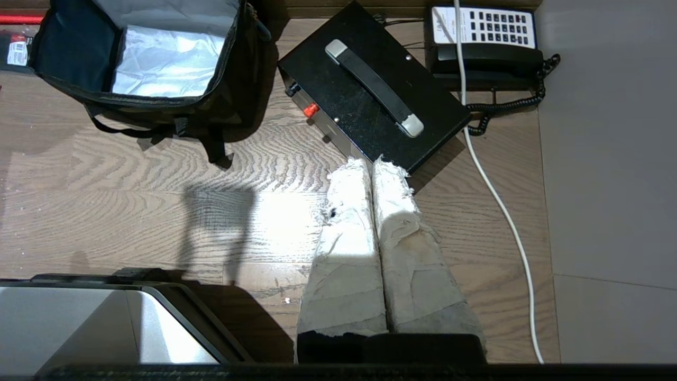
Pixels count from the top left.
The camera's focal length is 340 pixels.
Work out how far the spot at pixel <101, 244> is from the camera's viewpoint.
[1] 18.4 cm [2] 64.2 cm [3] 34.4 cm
2
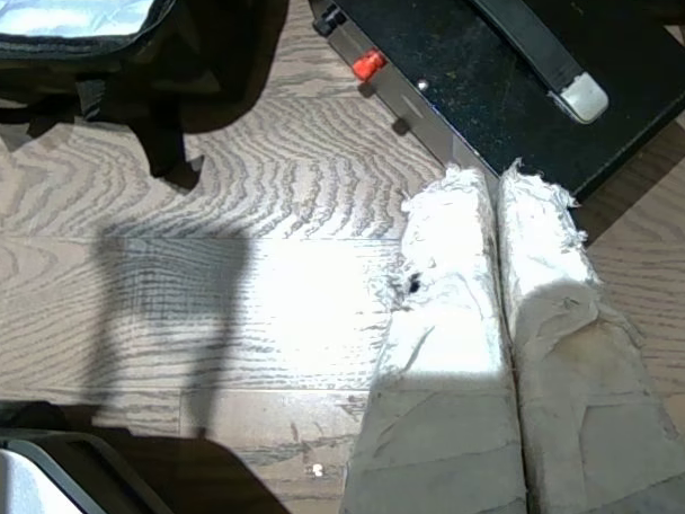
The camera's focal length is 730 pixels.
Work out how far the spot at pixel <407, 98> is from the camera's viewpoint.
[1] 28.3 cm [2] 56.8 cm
2
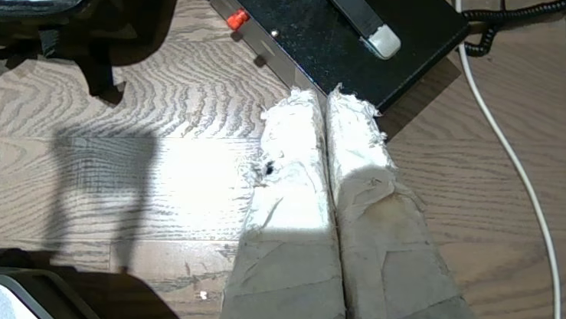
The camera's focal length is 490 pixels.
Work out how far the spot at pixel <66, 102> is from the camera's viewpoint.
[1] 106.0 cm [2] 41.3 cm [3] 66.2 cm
3
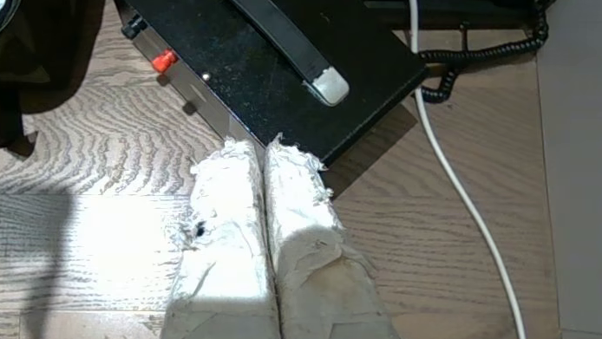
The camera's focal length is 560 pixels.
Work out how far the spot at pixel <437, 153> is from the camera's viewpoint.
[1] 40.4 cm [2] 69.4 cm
2
